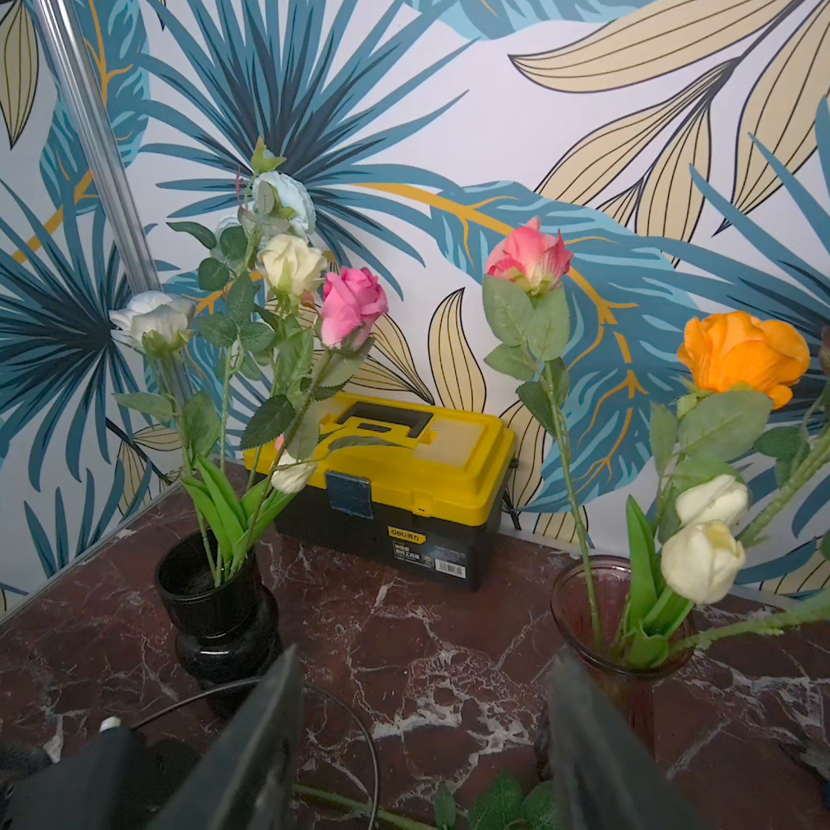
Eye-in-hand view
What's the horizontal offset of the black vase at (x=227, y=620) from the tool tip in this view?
left 7.5 in
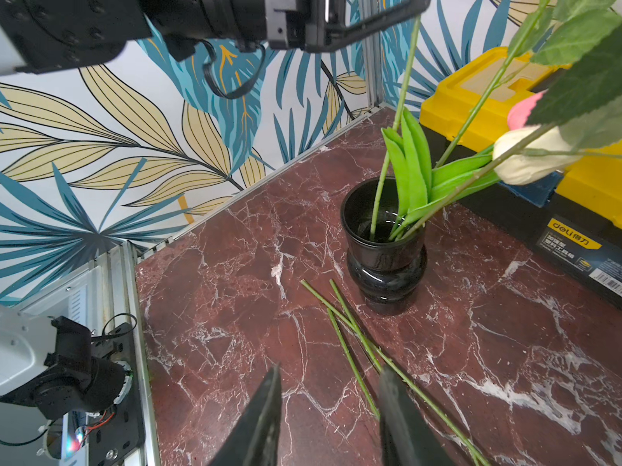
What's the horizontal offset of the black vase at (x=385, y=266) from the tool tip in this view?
right 2.4 in
